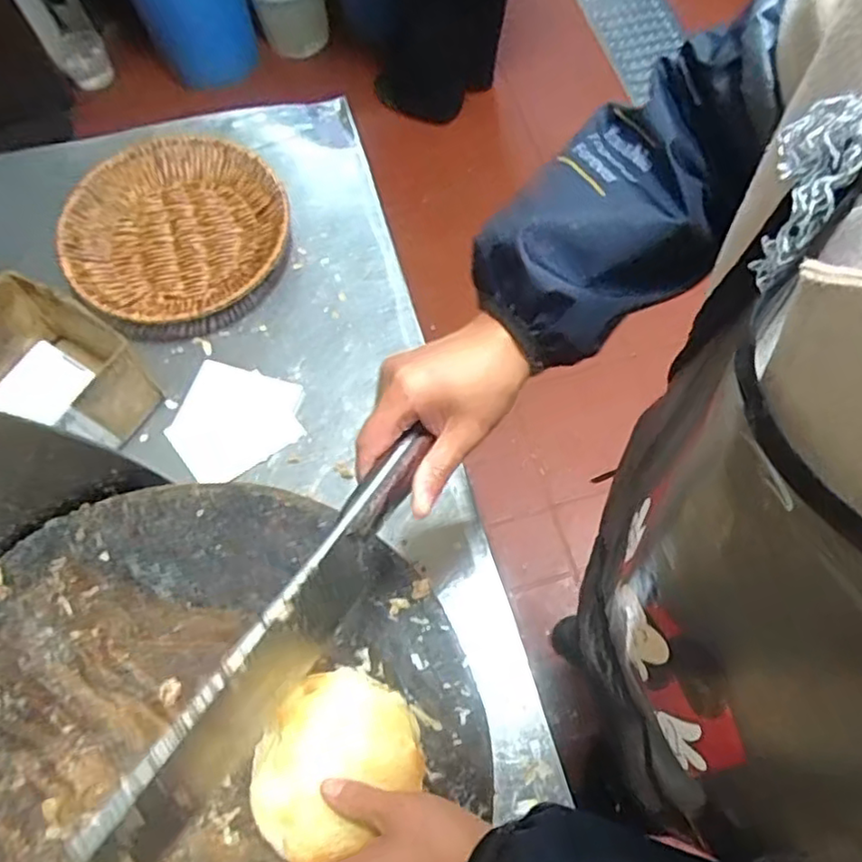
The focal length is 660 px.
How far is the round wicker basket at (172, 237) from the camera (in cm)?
65.7
